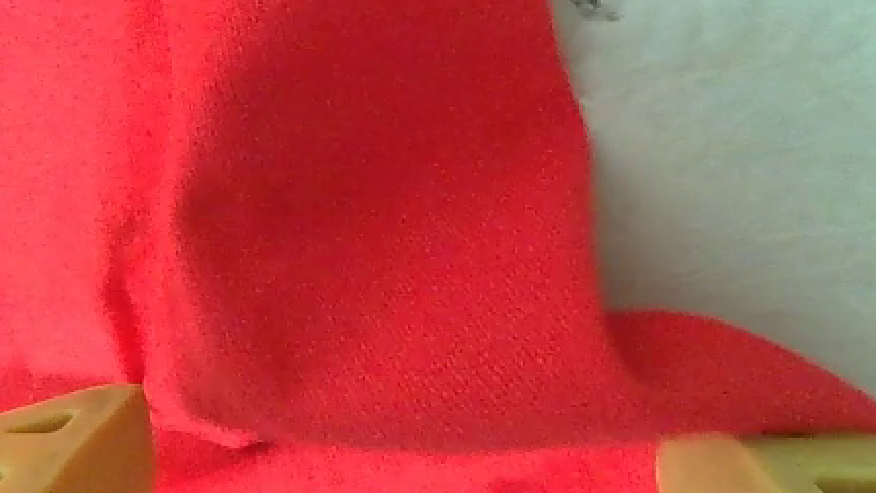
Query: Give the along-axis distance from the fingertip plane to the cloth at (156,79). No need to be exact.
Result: In the gripper's forward direction, the gap from the tips to the cloth at (156,79) measures 0.05 m.
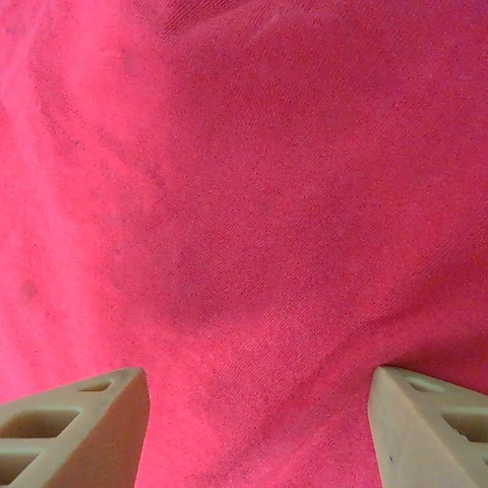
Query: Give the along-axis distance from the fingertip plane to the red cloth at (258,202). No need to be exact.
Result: In the gripper's forward direction, the gap from the tips to the red cloth at (258,202) measures 0.02 m.
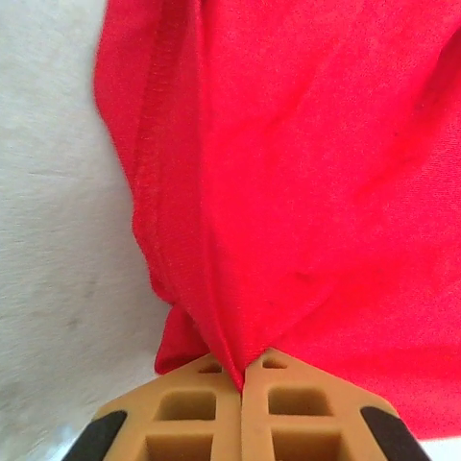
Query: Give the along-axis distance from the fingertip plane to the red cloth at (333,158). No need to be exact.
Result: In the gripper's forward direction, the gap from the tips to the red cloth at (333,158) measures 0.05 m.
